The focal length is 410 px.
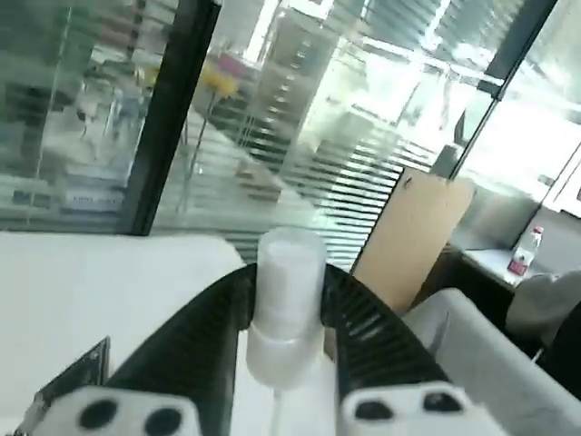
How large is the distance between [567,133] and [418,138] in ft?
3.17

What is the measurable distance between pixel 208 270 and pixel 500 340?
1.582ft

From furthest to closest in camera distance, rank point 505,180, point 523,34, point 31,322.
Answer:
point 505,180
point 523,34
point 31,322

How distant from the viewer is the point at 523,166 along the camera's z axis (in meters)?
1.62

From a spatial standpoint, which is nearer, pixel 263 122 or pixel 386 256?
pixel 263 122

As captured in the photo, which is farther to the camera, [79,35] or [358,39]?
[358,39]

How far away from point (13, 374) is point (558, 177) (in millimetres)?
2203

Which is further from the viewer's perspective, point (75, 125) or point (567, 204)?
point (567, 204)

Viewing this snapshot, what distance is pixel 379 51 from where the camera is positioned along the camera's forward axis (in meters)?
0.87

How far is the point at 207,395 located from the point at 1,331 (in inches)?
19.61

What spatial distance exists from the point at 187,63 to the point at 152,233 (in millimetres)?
323

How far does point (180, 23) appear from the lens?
0.61 m

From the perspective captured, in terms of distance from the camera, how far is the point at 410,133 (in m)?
1.09

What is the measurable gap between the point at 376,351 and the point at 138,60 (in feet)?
2.12

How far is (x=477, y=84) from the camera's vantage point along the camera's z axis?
1148mm

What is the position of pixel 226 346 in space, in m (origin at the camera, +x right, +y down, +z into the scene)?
(-0.017, 0.031, 0.098)

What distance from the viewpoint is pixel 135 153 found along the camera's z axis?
68.7 centimetres

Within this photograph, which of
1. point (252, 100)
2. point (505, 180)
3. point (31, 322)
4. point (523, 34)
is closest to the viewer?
point (31, 322)

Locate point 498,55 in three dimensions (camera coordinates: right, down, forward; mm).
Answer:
(552, -450, 1138)

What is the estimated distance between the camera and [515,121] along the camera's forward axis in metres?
1.38

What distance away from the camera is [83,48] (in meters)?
0.57

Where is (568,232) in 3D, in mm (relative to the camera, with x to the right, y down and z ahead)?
(1296, 67, 1976)

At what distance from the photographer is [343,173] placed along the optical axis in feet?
3.33
